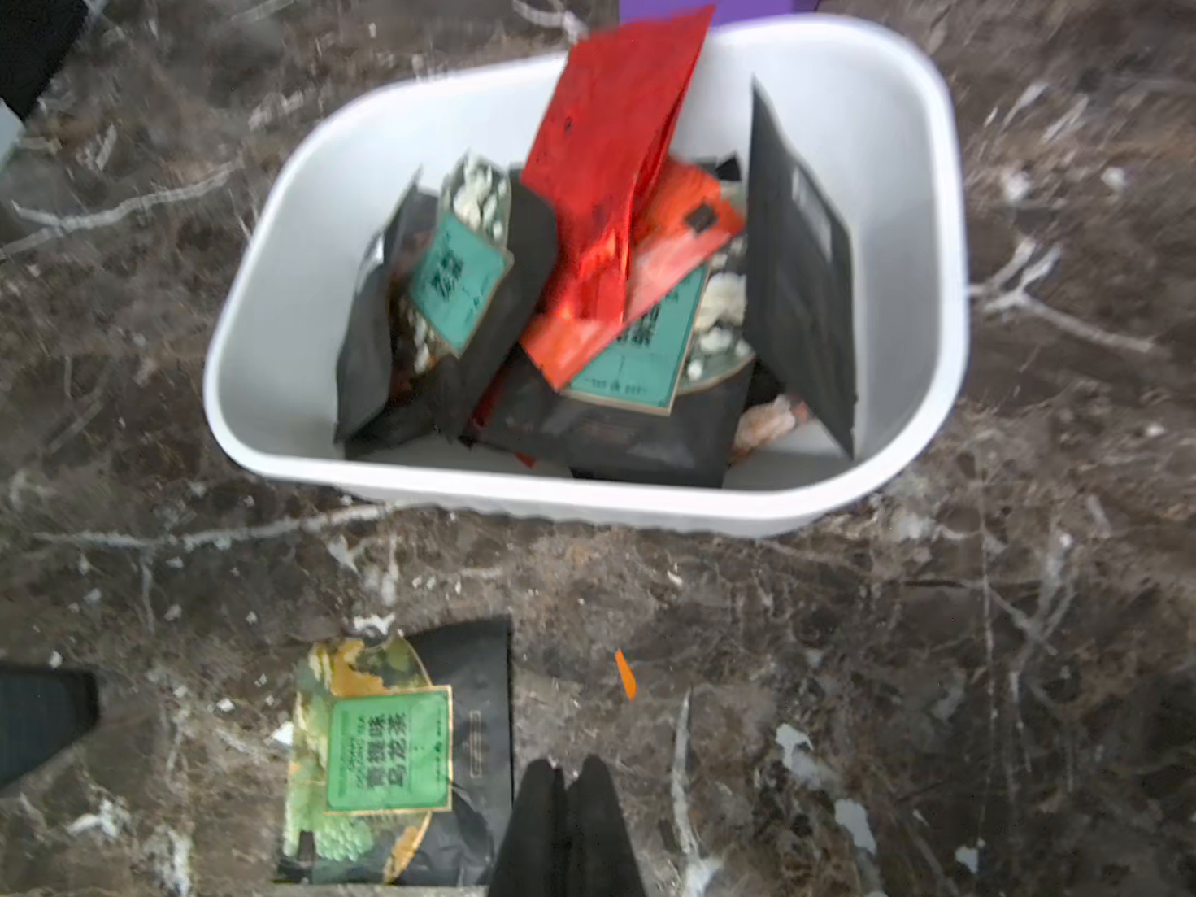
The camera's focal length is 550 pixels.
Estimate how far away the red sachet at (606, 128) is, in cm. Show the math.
Actual size ≈ 10.4 cm
Opposite edges: (552, 314), (638, 22)
Apparent size = √((638 - 552)² + (314 - 22)²) = 304 px
Depth = focal length · actual size / apparent size = 550 · 10.4 / 304 = 18.8 cm
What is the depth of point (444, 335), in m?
0.202
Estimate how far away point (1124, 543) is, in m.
0.164
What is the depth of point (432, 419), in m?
0.209
